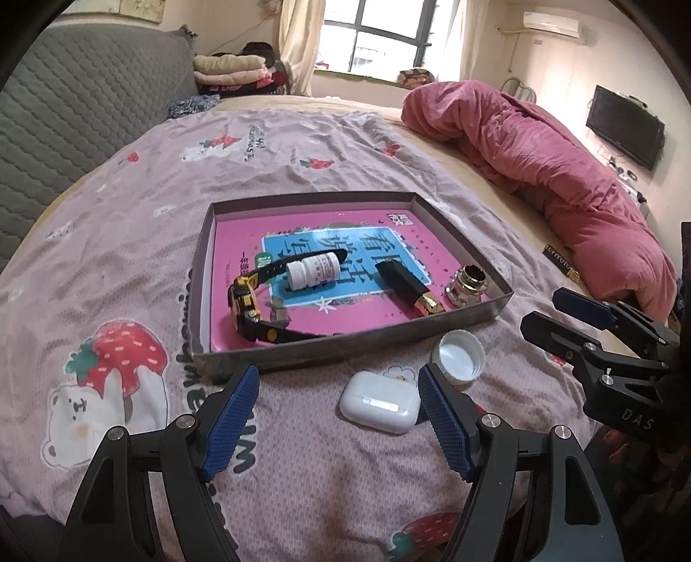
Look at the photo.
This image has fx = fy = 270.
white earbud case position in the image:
(380,402)
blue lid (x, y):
Blue lid not visible
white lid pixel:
(458,356)
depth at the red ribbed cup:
Not found
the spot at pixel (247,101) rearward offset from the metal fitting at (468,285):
876 millimetres
